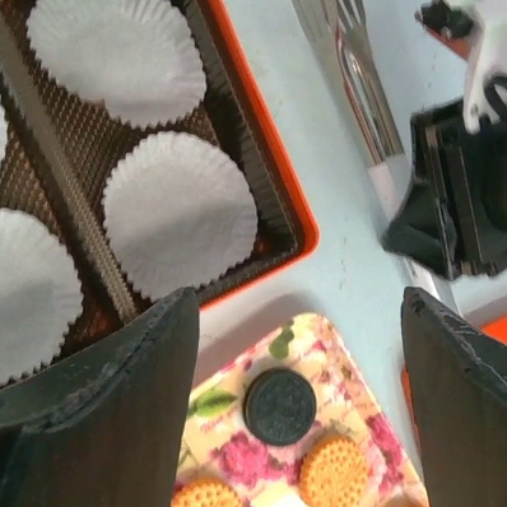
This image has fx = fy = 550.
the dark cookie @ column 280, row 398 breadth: 4.6 cm
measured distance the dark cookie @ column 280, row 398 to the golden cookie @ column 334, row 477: 6.5 cm
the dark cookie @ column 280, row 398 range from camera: 33.0 cm
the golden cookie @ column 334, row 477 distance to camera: 34.5 cm
